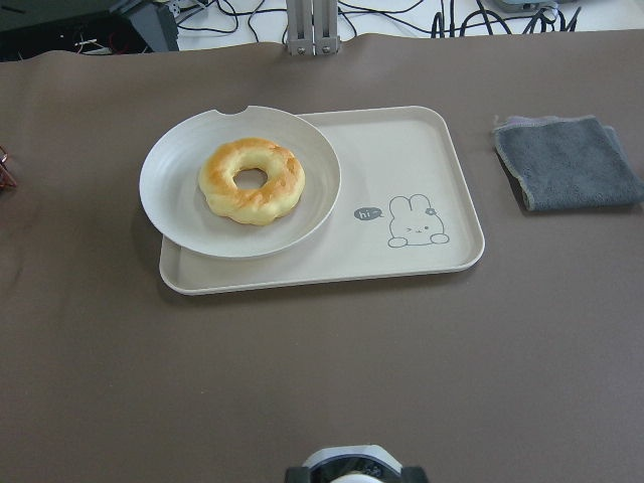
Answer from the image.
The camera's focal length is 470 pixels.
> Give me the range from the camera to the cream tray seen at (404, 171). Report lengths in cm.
51 centimetres
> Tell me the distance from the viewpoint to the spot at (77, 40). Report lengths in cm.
69 centimetres
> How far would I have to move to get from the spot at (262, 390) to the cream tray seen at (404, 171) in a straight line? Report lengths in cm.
27 centimetres
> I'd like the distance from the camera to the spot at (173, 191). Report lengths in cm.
48 centimetres
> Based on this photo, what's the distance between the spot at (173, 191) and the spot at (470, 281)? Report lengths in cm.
31 centimetres
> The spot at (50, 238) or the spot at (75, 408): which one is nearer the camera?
the spot at (75, 408)
